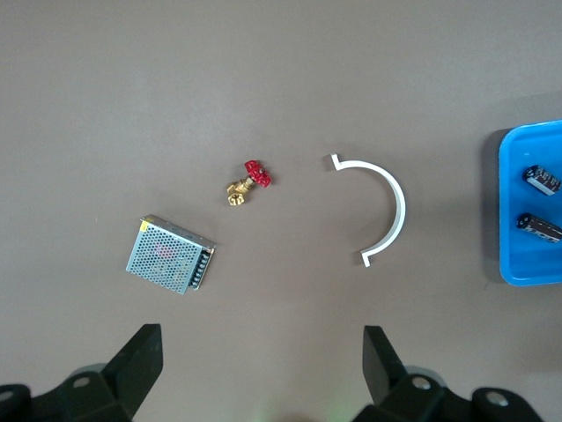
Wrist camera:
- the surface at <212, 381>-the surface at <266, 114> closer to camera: the surface at <266, 114>
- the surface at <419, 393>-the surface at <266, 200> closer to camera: the surface at <419, 393>
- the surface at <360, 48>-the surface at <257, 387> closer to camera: the surface at <360, 48>
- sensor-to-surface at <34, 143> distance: 588 millimeters
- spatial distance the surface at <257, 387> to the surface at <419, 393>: 645 millimeters
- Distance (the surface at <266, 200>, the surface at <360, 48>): 283 millimeters
